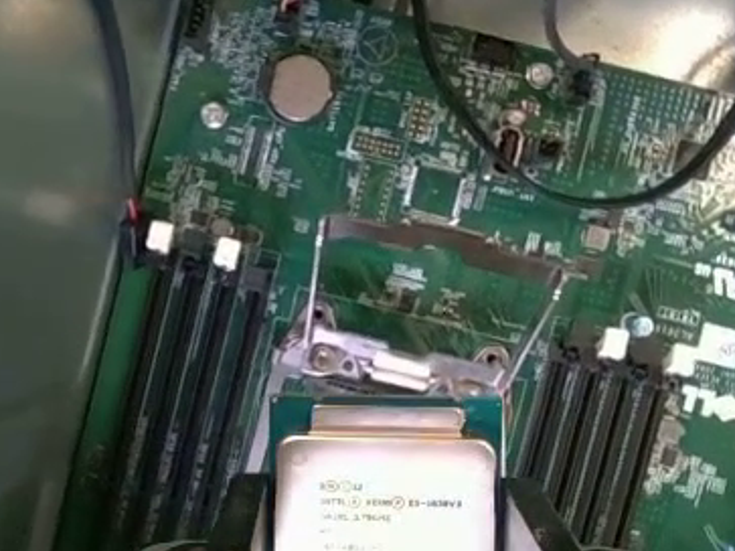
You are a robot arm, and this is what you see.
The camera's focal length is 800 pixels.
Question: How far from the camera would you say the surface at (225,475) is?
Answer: Estimated at 248 millimetres.

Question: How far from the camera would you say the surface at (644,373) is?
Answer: Estimated at 235 millimetres.

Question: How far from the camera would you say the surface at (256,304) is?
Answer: Estimated at 244 millimetres.

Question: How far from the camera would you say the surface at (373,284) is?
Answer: Estimated at 249 millimetres.

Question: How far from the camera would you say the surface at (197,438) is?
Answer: Estimated at 248 millimetres.

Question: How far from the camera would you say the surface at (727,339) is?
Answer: Estimated at 250 millimetres.

